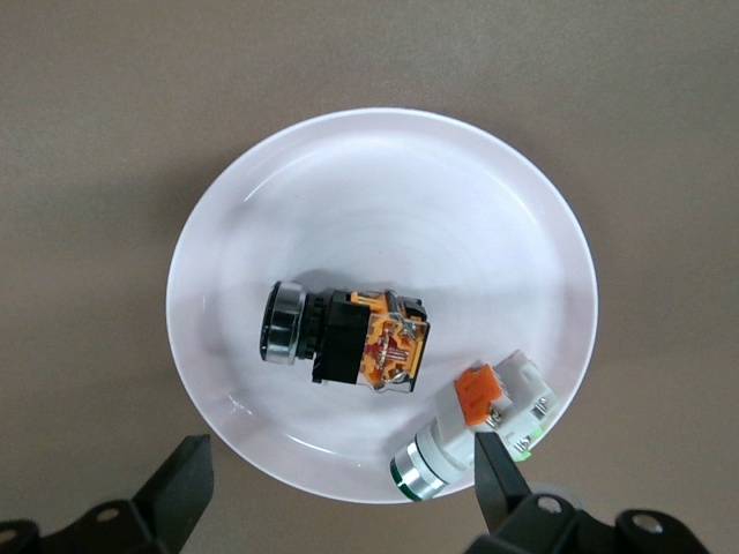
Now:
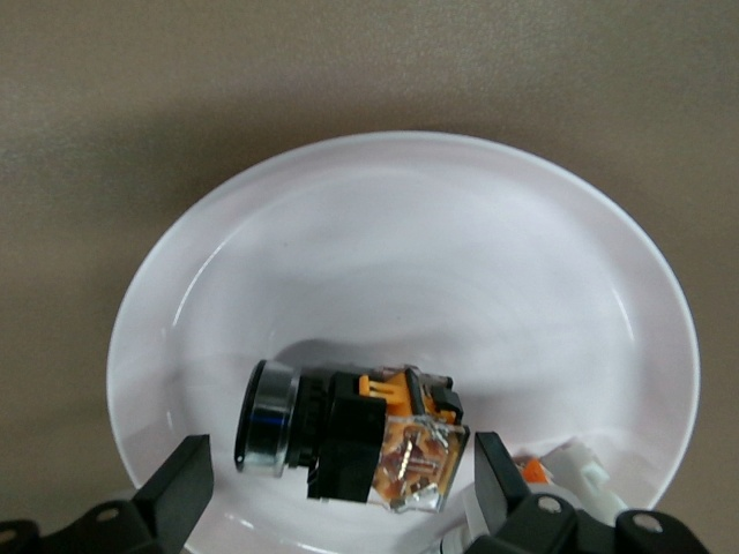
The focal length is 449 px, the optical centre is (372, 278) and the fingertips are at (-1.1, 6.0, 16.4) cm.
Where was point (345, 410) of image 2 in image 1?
[340, 310]
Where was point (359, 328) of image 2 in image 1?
[352, 261]
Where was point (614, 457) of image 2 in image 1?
[545, 360]
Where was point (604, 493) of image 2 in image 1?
[536, 383]
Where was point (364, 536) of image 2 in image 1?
[356, 439]
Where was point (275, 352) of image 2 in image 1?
[289, 278]
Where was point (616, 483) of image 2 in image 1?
[545, 377]
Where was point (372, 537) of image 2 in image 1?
[362, 440]
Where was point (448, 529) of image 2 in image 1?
[421, 425]
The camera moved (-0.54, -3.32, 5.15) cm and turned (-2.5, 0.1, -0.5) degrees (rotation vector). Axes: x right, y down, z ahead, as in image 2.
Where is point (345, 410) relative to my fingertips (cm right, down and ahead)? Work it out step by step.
Match in image 1: (340, 310)
Lens distortion: small
With the camera's turn undone = (340, 310) rotated by (2.5, -0.1, 0.5) degrees = (339, 290)
Shift in y = 290 - 410 = -120 px
Pixels from centre = 290 - 278 = 12 px
Depth = (focal length * move down - pixels from centre * move ahead) / shift = (449 * (-3.32) - 12 * 5.15) / (-120) = (-1490.68 - 61.8) / (-120) = -1552.48 / (-120) = 12.9 cm
Right of the camera = (x - centre x) * depth / focal length = (345 - 372) * 12.9 / 449 = -0.8 cm
Down from the camera = (y - centre y) * depth / focal length = (410 - 278) * 12.9 / 449 = 3.8 cm
From the fingertips = (right, down, depth) - fingertips = (-0.8, 3.8, 12.9) - (-1.1, 6.0, 16.4) = (0.3, -2.2, -3.5) cm
Would the fingertips close on that exact spot? no
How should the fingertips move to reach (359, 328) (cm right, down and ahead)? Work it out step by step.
Match in image 1: (352, 261)
Lens distortion: small
With the camera's turn undone = (352, 261) rotated by (2.5, -0.1, 0.5) degrees = (351, 241)
Shift in y = 241 - 328 = -87 px
Pixels from centre = 241 - 278 = -37 px
Depth = (focal length * move down - pixels from centre * move ahead) / shift = (449 * (-3.32) - (-37) * 5.15) / (-87) = (-1490.68 - (-190.55)) / (-87) = -1300.13 / (-87) = 14.9 cm
Right of the camera = (x - centre x) * depth / focal length = (359 - 372) * 14.9 / 449 = -0.4 cm
Down from the camera = (y - centre y) * depth / focal length = (328 - 278) * 14.9 / 449 = 1.7 cm
From the fingertips = (right, down, depth) - fingertips = (-0.4, 1.7, 14.9) - (-1.1, 6.0, 16.4) = (0.7, -4.3, -1.5) cm
Would the fingertips close on that exact spot? no
